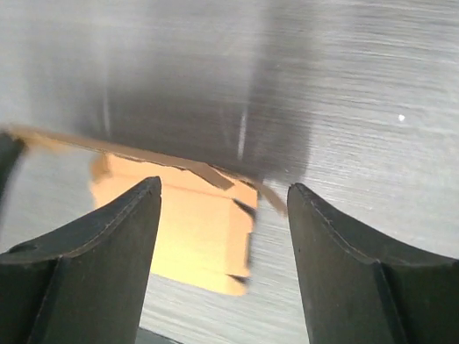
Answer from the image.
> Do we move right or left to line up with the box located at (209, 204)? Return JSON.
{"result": "left"}
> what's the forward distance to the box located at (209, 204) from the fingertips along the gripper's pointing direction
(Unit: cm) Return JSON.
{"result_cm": 7.7}
